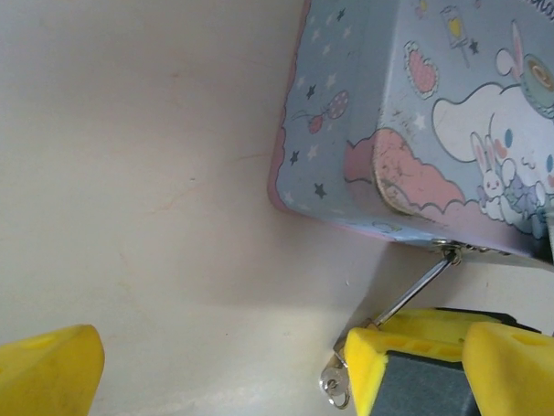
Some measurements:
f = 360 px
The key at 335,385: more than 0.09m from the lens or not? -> Yep
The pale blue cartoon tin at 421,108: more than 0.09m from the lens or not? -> Yep
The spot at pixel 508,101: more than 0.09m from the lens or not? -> Yep
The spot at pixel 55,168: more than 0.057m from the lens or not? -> Yep
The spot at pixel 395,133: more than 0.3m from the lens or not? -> Nope
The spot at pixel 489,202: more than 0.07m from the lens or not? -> Yep
